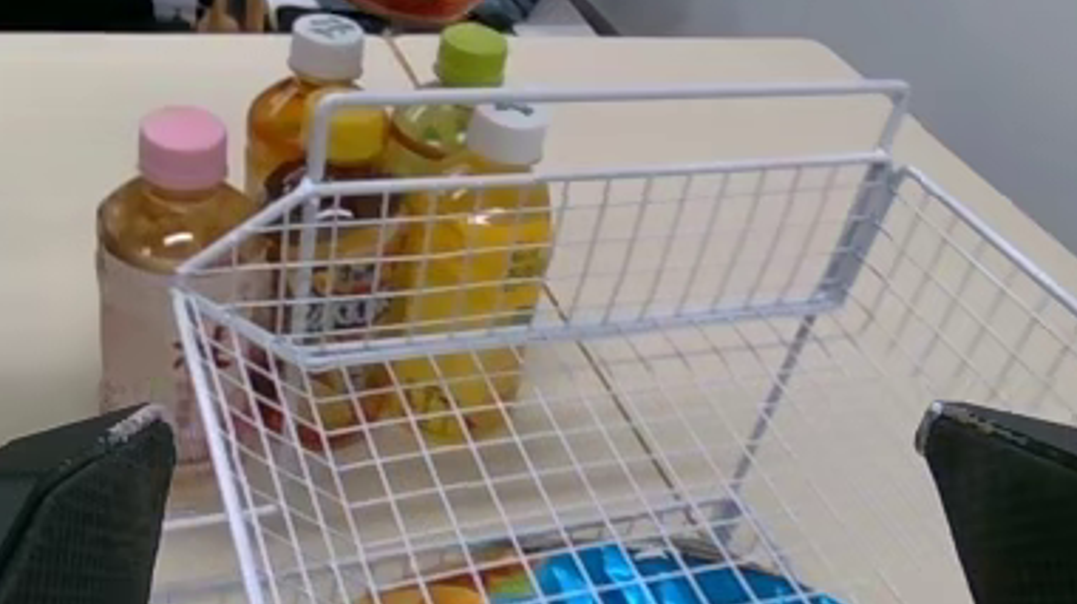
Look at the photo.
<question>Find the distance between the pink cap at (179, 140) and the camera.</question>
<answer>38.8cm.</answer>
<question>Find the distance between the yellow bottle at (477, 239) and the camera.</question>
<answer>42.7cm.</answer>
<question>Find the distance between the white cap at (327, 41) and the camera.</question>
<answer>46.5cm.</answer>
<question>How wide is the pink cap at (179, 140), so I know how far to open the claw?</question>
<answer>3.0cm.</answer>
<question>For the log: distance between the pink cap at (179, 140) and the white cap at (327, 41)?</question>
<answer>10.5cm.</answer>
